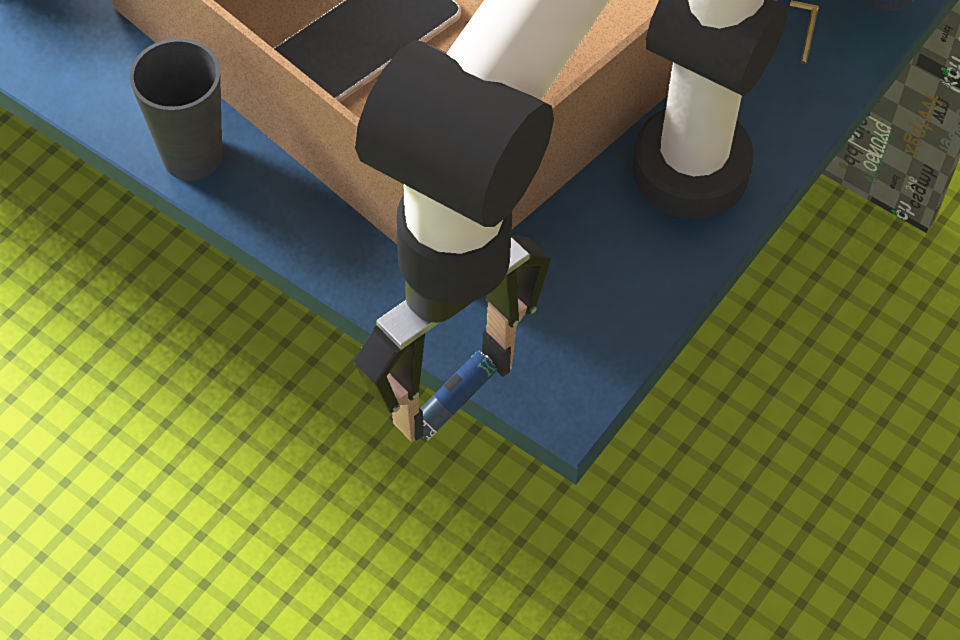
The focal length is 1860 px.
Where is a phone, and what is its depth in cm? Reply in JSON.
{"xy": [363, 39], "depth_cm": 155.7}
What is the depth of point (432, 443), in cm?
204.9
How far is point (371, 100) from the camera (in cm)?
94.7
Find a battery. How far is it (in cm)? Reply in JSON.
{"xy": [456, 392], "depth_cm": 118.8}
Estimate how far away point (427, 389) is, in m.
2.08
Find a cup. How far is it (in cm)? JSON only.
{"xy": [181, 84], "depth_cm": 147.0}
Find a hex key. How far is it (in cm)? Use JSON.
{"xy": [810, 26], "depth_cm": 157.7}
